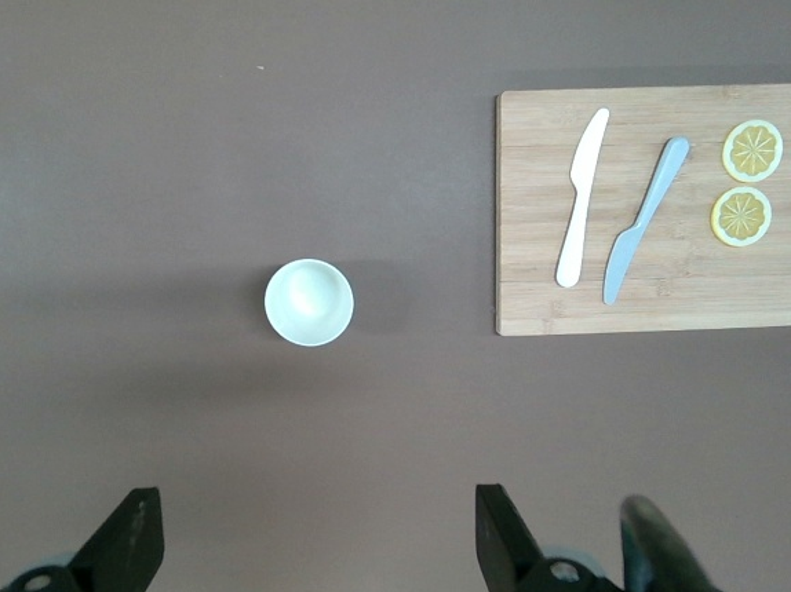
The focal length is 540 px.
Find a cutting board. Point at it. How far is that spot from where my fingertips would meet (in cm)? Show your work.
Where the fingertips would meet: pixel (318, 493), depth ≈ 16.4 cm
Cutting board: pixel (688, 282), depth ≈ 53.5 cm
Ahead = object depth − fingertip depth = 53.5 − 16.4 = 37.1 cm
Right of the fingertips ≈ 35.0 cm
Down from the fingertips ≈ -7.7 cm
Total distance = √(ahead² + right² + down²) = √(37.1² + 35.0² + (-7.7)²) = 51.6 cm
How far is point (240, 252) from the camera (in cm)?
53.5
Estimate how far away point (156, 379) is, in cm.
55.0
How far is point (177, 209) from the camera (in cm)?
52.7
